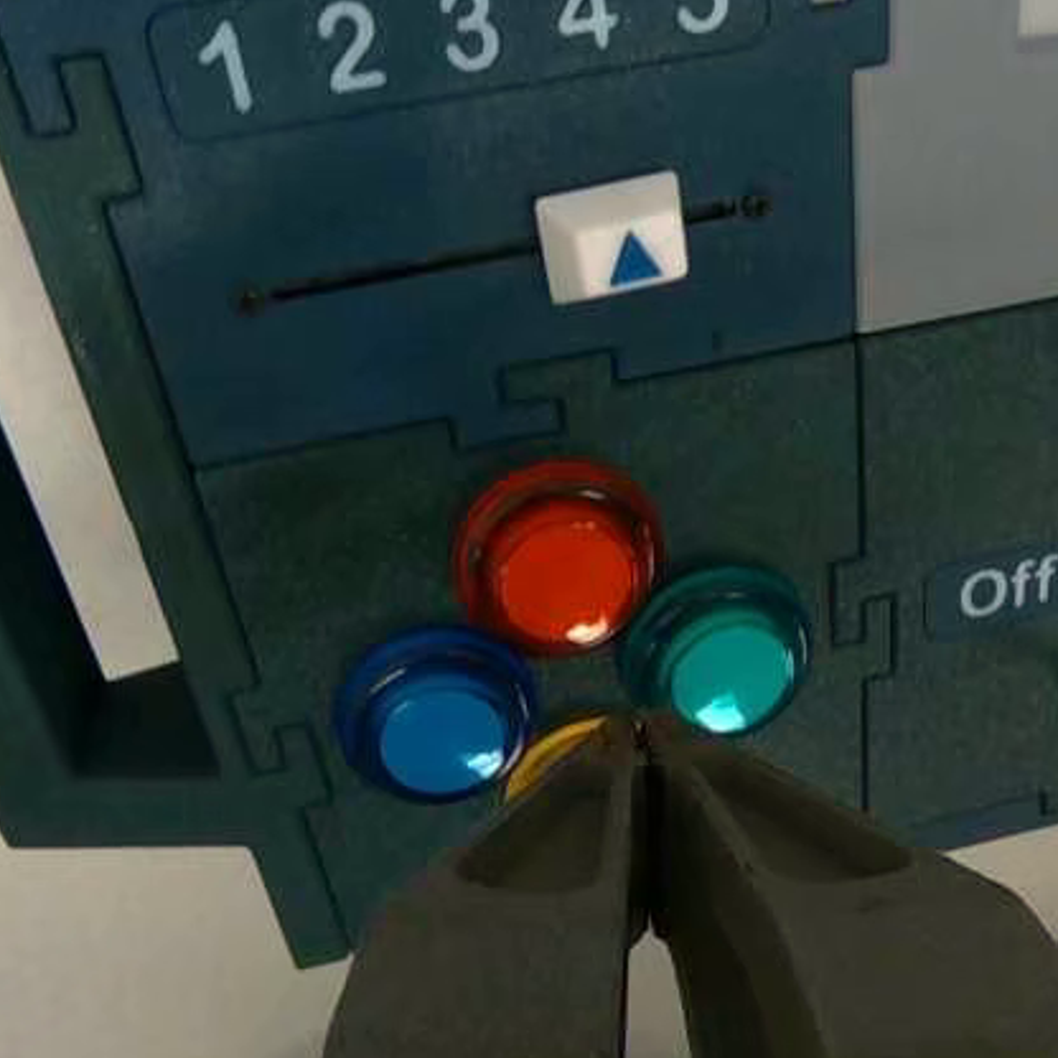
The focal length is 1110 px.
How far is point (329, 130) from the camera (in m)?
0.14
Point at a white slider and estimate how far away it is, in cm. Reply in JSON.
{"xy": [614, 237], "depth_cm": 13.5}
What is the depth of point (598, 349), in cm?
15.7
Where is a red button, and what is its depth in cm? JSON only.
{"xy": [560, 555], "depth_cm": 16.1}
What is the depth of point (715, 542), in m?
0.17
